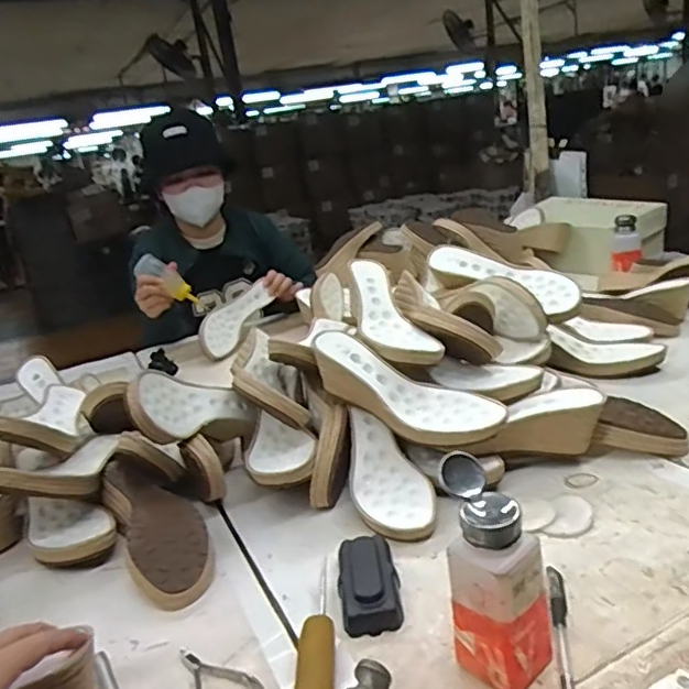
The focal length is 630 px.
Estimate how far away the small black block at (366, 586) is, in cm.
56.0
